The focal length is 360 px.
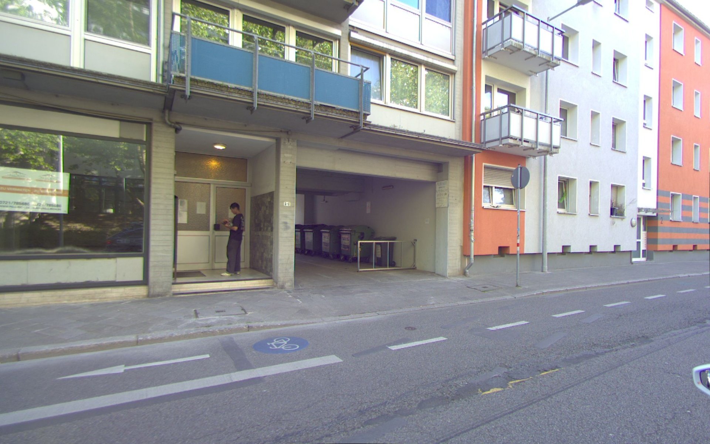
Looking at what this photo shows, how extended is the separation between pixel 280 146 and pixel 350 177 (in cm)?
705

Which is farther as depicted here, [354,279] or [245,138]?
[354,279]

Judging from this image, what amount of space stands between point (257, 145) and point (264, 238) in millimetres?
2783

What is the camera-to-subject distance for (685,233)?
1960 cm

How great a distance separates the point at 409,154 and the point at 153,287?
7103 mm

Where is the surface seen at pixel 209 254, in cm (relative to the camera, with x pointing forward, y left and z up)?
(993, 404, -77)

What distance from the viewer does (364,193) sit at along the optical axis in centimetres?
1548

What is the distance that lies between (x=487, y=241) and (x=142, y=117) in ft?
32.4

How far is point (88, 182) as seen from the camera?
16268 mm

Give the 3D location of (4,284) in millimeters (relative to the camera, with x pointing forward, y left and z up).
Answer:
(6092, 5907, -958)

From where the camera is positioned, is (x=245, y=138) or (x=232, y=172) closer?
(x=245, y=138)

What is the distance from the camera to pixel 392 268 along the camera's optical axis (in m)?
11.7

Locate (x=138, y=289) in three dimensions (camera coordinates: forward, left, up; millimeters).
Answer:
(7041, 4250, -1214)

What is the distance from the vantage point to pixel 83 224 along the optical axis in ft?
58.4

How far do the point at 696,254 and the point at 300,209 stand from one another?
22732 millimetres

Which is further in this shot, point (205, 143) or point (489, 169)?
point (489, 169)

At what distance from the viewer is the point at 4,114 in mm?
6082

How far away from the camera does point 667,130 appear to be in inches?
724

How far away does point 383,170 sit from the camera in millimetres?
10531

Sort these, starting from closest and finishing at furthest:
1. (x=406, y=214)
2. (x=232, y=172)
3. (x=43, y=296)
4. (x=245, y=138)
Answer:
1. (x=43, y=296)
2. (x=245, y=138)
3. (x=232, y=172)
4. (x=406, y=214)

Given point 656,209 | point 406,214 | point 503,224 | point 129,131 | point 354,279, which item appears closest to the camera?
point 129,131

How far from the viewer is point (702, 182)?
20814 mm

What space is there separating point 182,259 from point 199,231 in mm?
825
